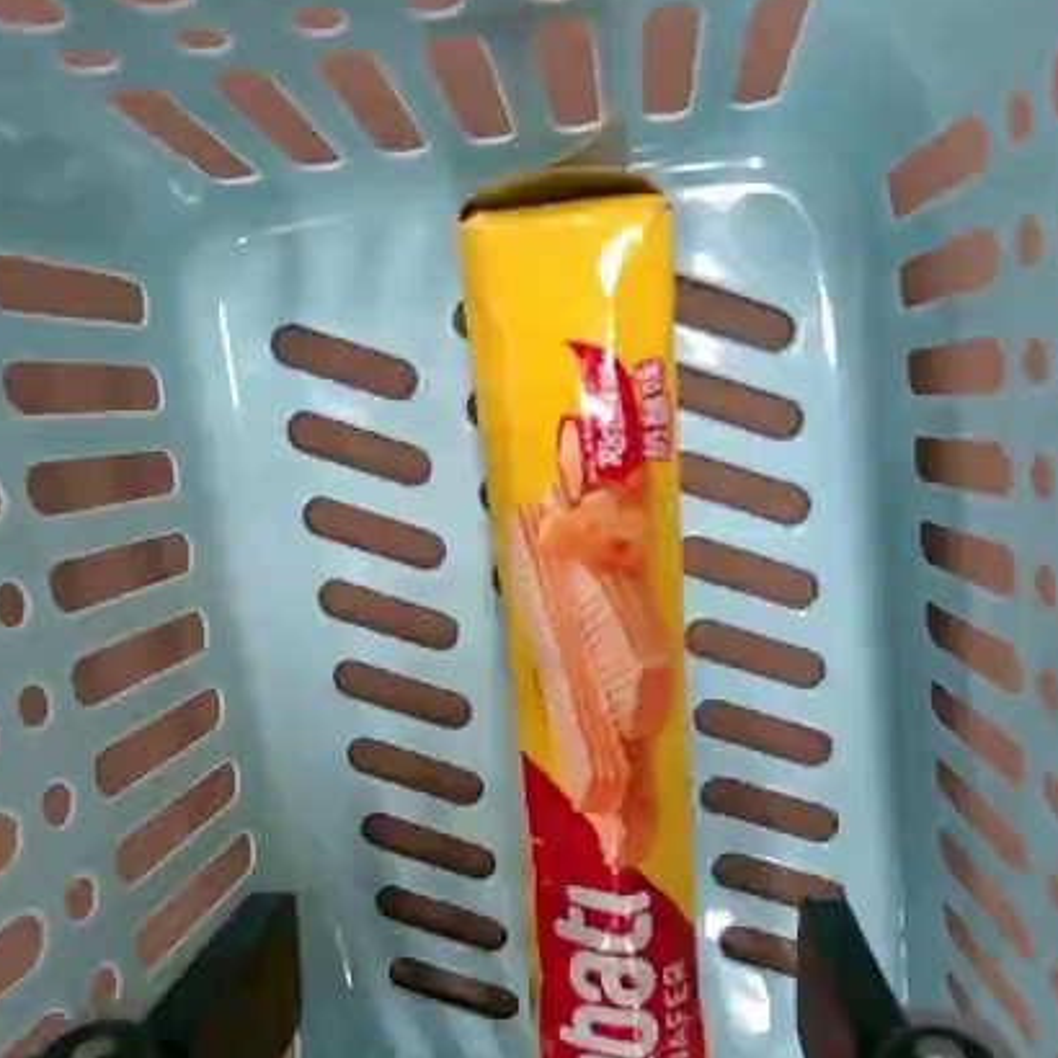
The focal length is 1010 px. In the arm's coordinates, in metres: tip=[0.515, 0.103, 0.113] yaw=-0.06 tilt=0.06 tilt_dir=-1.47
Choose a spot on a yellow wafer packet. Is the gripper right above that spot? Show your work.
Yellow wafer packet: at (589, 744)
Going straight down, the gripper lands at: (557, 885)
Gap right in the picture ≈ 0.005 m
Gap up in the picture ≈ 0.025 m
Picture right, in the arm's axes = (cos(yaw), sin(yaw)) = (cos(-0.06), sin(-0.06)) = (0.998, -0.060)
Picture up, in the arm's axes = (-sin(yaw), cos(yaw)) = (0.060, 0.998)
Move = gap right · picture right + gap up · picture up = 0.005 · (0.998, -0.060) + 0.025 · (0.060, 0.998) = (0.006, 0.025) m
Goal = tip + move = (0.515, 0.103) + (0.006, 0.025) = (0.521, 0.128) m
Distance to move = √(0.006² + 0.025²) = 0.026 m
Lined up (within 0.02 m)? 0.026 ≥ 0.02, so no
